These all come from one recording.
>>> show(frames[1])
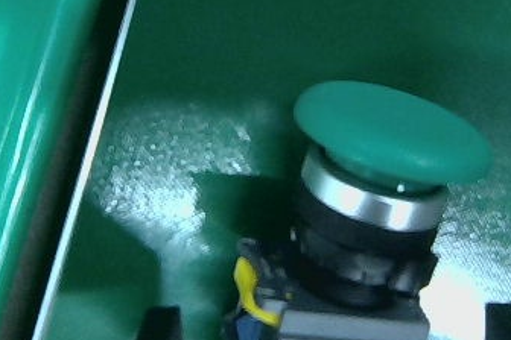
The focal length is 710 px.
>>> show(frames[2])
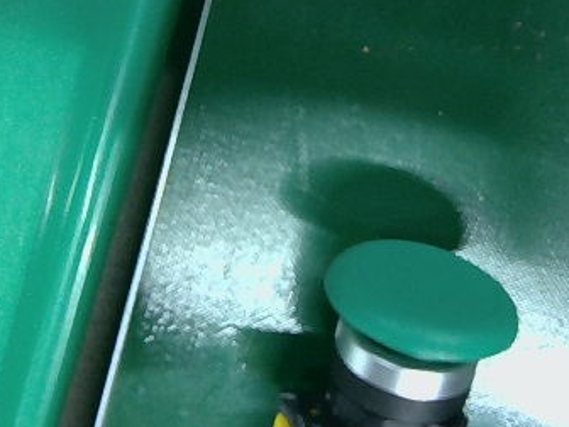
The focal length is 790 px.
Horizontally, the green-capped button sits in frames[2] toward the right.
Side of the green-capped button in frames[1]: right.
